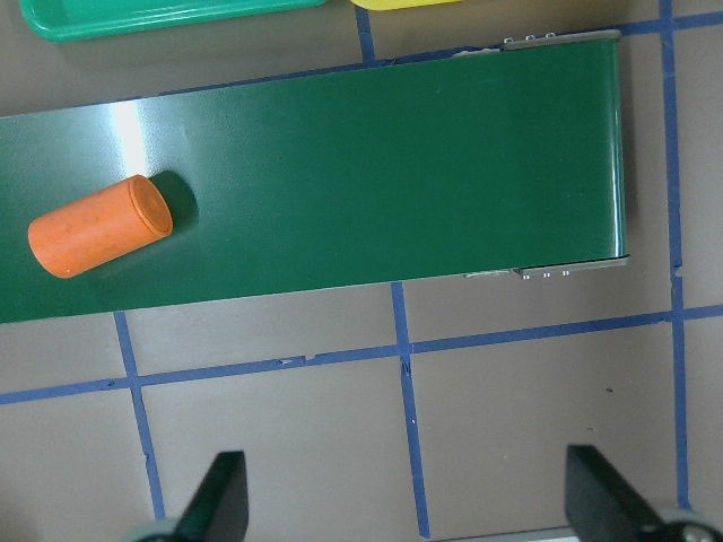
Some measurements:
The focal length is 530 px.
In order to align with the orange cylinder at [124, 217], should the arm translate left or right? left
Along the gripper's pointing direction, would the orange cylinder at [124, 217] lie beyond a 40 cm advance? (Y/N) N
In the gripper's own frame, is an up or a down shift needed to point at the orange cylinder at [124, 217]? up
